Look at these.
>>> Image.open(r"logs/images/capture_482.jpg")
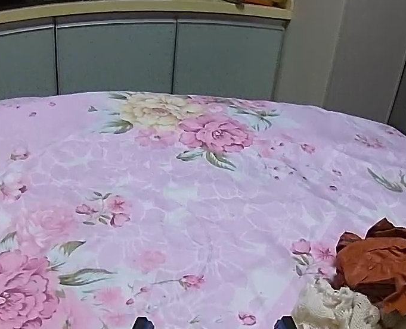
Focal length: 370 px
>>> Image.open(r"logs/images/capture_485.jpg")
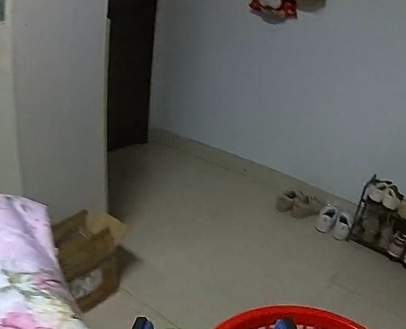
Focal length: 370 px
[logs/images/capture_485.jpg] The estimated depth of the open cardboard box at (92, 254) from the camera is 106.0 cm.
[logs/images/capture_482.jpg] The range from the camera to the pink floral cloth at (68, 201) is 27.4 cm.
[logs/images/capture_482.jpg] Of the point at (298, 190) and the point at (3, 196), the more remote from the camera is the point at (298, 190).
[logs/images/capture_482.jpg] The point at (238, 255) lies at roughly 24.2 cm from the camera.
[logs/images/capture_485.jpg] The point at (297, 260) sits 147.5 cm from the camera.
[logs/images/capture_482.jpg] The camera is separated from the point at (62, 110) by 40.3 cm.
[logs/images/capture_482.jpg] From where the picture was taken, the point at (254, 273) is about 22.8 cm away.
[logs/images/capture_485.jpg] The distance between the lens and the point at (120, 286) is 123.2 cm.
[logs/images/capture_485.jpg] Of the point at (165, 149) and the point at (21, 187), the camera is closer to the point at (21, 187).
